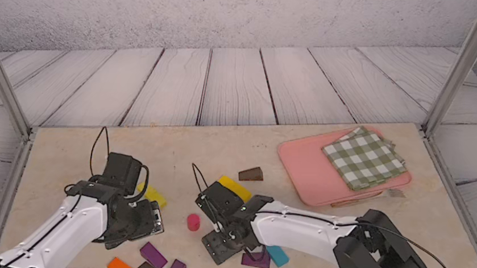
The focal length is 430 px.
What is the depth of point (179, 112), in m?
1.235
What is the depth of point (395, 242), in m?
0.566
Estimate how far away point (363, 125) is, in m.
1.258
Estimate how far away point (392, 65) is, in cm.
112.4
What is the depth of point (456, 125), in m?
1.158
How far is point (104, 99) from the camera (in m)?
1.204
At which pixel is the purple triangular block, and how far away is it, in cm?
(151, 254), 97.3 cm
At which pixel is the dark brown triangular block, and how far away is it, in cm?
(255, 174), 112.3 cm
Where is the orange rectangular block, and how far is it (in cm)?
(117, 266), 96.0 cm
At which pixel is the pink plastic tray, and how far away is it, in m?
(338, 168), 1.125 m
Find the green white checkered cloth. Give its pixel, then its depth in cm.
(365, 160), 113.9 cm
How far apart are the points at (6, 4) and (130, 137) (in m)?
0.453
